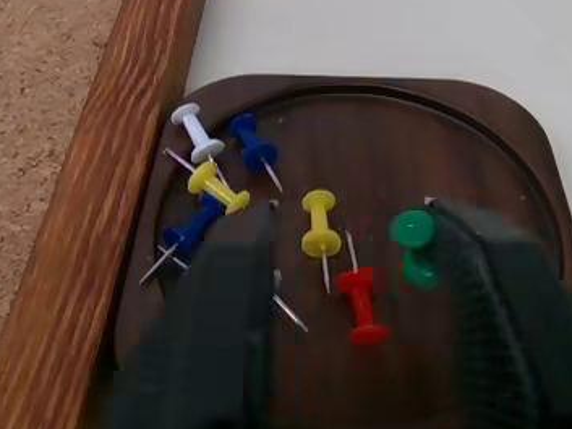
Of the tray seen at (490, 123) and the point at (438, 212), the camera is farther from the tray seen at (490, 123).
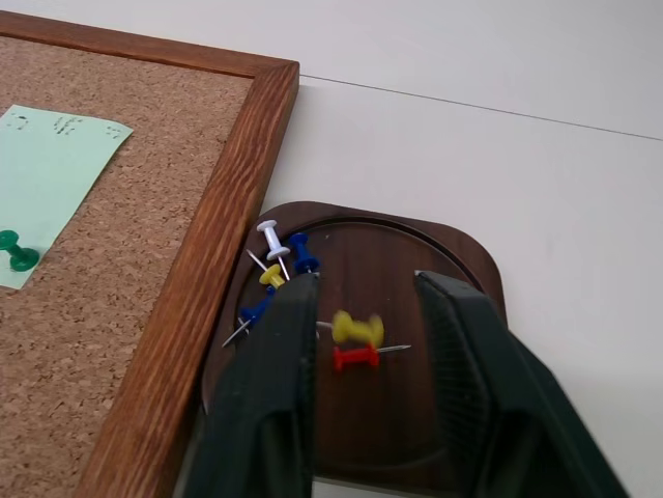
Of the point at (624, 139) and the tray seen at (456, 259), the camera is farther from the point at (624, 139).
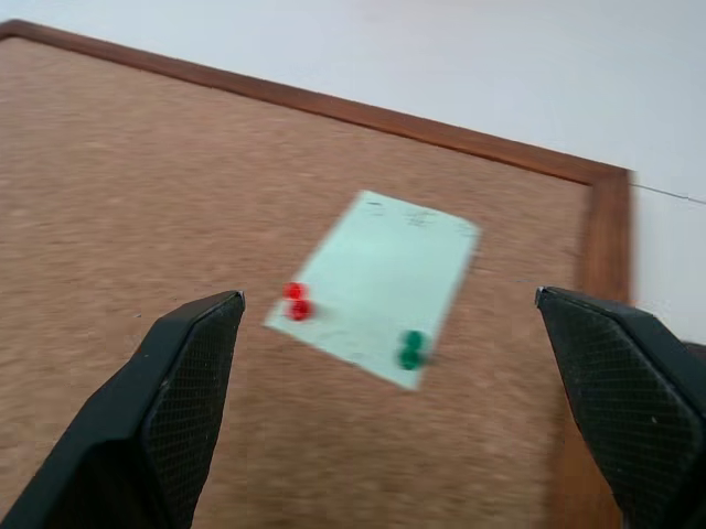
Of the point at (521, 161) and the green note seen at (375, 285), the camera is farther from the point at (521, 161).
